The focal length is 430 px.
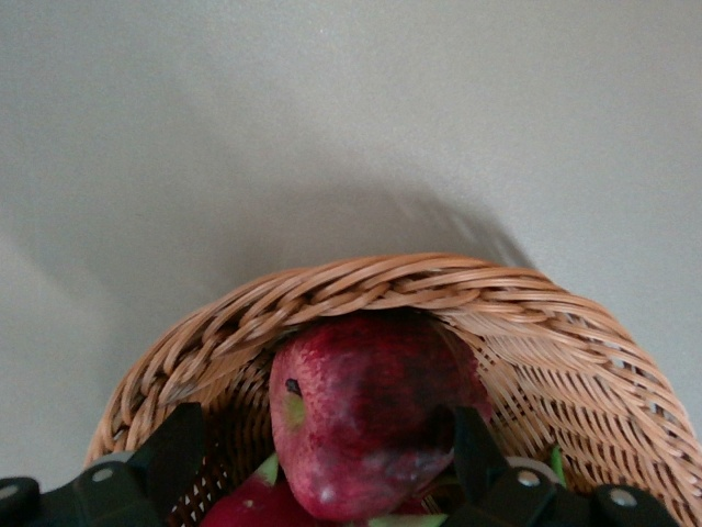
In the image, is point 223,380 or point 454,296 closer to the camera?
point 454,296

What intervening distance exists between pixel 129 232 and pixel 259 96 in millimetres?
83

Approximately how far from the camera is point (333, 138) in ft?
0.592

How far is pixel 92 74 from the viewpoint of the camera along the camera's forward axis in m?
0.169

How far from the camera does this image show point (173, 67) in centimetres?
17.0

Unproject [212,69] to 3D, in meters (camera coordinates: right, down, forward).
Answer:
(-0.057, -0.080, 0.170)

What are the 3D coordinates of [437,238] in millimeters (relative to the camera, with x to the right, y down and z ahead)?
(38, -14, 195)

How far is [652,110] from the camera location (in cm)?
18.1

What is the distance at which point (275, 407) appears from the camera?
0.526 feet

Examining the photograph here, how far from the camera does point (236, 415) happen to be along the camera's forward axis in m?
0.199

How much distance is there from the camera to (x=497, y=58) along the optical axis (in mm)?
173

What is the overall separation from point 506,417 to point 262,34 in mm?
206

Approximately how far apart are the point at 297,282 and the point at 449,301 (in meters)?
0.048

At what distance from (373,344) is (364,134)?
0.297 feet

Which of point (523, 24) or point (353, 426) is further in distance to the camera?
point (523, 24)

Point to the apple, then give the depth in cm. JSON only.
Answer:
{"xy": [368, 429], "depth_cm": 13.5}

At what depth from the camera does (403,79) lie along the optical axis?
17.4cm

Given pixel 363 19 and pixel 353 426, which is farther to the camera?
pixel 363 19
